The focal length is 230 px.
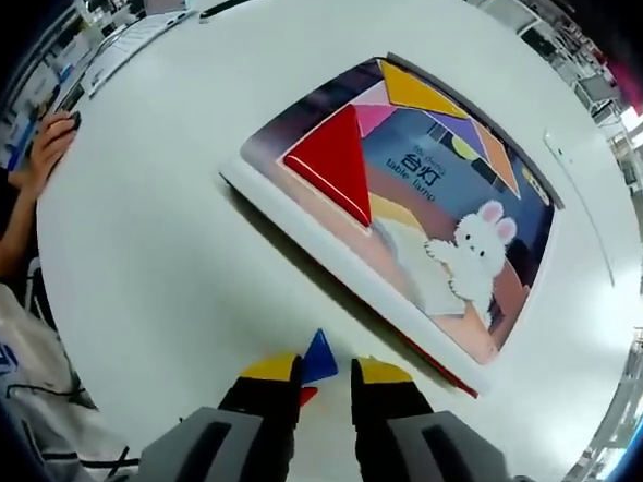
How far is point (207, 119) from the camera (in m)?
0.15

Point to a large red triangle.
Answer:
(332, 161)

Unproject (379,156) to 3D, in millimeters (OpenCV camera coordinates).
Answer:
(32, -48, 121)

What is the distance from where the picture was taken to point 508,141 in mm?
125

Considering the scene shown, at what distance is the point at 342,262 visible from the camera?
10.7 cm

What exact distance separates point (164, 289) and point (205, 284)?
0.04 meters

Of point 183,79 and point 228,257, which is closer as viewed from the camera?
point 228,257

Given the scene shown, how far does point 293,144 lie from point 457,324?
13.3cm

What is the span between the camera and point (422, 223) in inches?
4.41

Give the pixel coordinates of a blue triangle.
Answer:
(319, 358)

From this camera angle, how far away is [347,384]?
116mm

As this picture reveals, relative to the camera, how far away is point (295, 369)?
0.09 meters

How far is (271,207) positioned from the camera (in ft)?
0.37

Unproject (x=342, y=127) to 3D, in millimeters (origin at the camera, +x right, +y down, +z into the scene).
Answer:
(12, -68, 126)

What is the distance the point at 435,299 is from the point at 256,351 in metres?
0.10

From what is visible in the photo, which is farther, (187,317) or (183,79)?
(183,79)

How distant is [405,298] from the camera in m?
0.10

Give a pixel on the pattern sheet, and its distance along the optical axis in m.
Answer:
(469, 260), 0.107 m

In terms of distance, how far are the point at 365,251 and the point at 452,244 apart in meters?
0.05

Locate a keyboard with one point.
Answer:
[136, 41]

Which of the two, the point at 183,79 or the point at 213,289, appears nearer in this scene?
the point at 213,289
